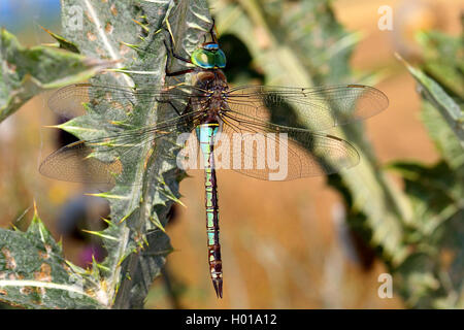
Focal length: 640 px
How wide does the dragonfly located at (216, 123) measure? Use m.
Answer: About 0.098 m, judging by the image.
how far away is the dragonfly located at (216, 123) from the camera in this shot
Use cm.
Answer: Estimated at 17.7 cm.
